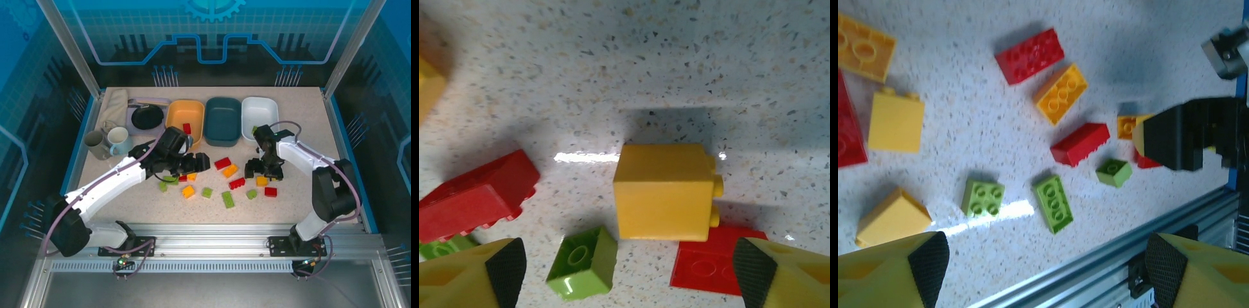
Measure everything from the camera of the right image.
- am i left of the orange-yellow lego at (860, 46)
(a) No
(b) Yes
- a
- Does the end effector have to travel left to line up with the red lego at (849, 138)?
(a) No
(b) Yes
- b
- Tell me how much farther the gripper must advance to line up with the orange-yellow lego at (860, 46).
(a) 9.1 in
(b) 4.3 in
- b
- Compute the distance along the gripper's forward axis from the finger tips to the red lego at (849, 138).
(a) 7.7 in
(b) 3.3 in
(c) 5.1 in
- b
